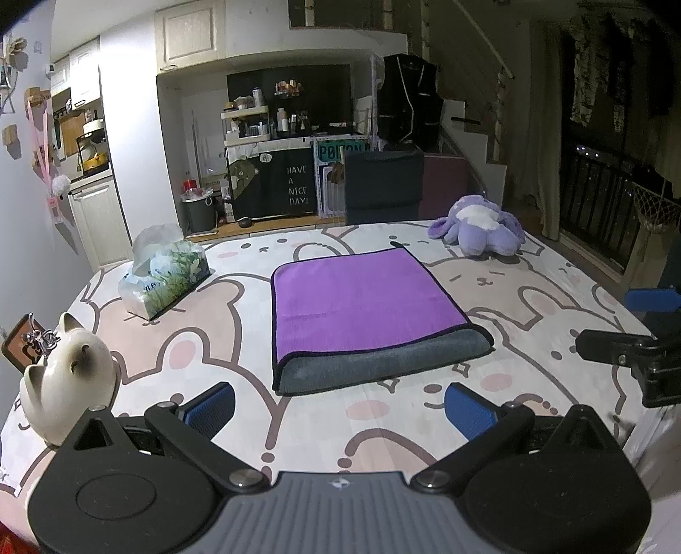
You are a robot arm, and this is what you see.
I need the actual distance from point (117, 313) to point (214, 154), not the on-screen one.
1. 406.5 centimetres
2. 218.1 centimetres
2
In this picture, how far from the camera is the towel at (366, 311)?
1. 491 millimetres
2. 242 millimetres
1
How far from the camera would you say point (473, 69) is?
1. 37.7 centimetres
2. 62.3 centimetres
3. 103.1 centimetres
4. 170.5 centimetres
4
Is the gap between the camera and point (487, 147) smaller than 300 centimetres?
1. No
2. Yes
2
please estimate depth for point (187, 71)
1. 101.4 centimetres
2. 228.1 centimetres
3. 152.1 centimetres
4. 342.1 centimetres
3
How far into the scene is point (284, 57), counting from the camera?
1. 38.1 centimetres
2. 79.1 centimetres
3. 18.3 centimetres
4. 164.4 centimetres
4
